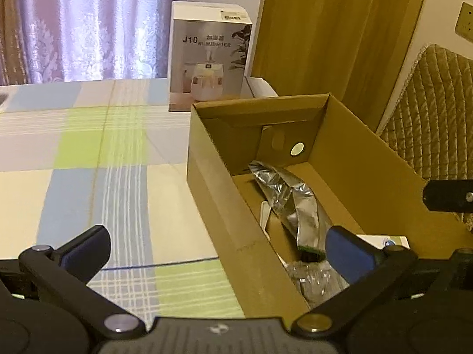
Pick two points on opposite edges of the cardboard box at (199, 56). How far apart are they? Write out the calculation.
True size ≈ 13.4 cm
Opposite edges: (169, 55), (246, 60)
Apparent size = √((246 − 169)² + (60 − 55)²) = 77 px
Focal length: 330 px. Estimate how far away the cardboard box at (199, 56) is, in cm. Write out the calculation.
Distance = focal length × true size / apparent size = 330 × 13.4 / 77 = 57.4 cm
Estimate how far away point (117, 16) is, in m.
1.340
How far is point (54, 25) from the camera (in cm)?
130.2
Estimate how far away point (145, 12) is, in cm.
135.2
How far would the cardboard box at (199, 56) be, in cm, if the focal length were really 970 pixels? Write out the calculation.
Distance = focal length × true size / apparent size = 970 × 13.4 / 77 = 168.8 cm
